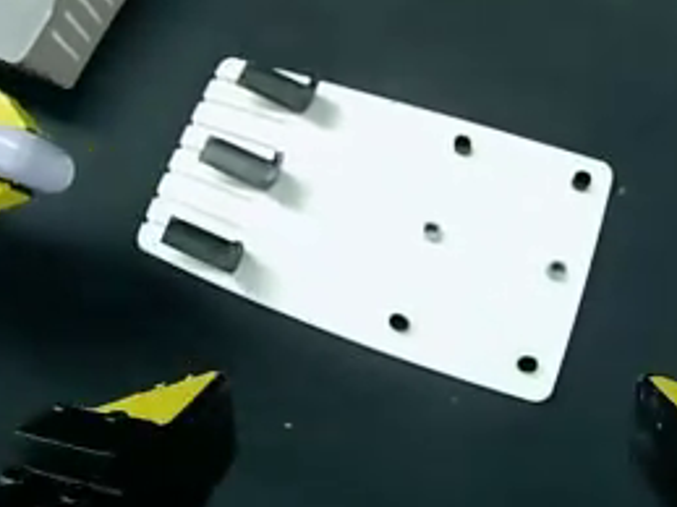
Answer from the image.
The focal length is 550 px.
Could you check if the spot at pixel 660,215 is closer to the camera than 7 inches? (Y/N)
N.
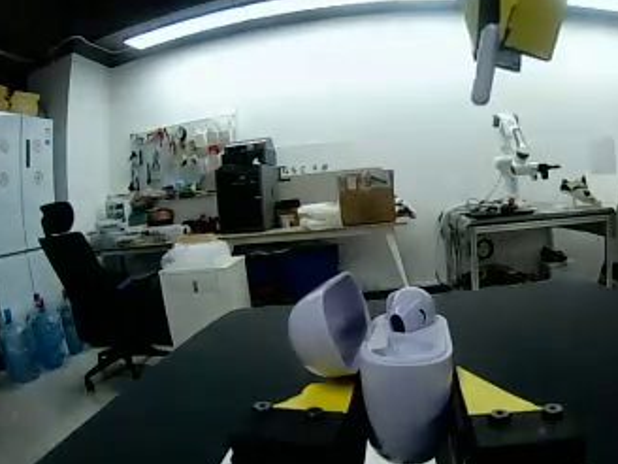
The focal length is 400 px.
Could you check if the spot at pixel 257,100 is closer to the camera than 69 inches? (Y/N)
N.
